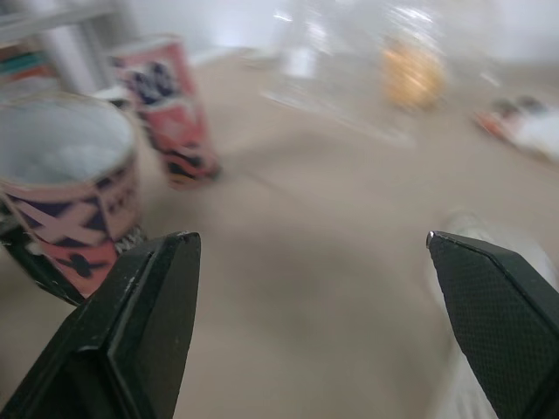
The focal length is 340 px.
(1) Give the depth of the point at (425, 51) relative to the camera. Measure in cm.
Solution: 41.8cm.
(2) Which is nearest the camera out of the point at (538, 318) and the point at (483, 135)?
Solution: The point at (538, 318).
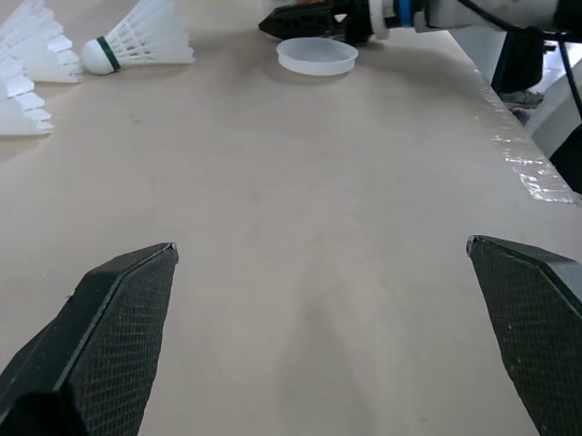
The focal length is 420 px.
(3) Give the depth of the point at (455, 169) relative to the camera. Measure in cm.
Solution: 23.7cm.
(4) Which is nearest the camera out of the point at (412, 243) and the point at (55, 141)?
Solution: The point at (412, 243).
